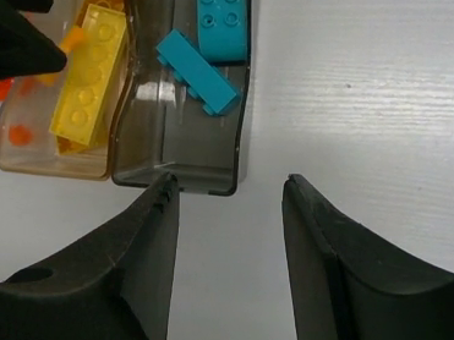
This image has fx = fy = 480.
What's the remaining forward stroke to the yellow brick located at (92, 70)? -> Roughly 16.5 centimeters ahead of the tips.
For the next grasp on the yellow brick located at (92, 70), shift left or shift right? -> Confirmed: left.
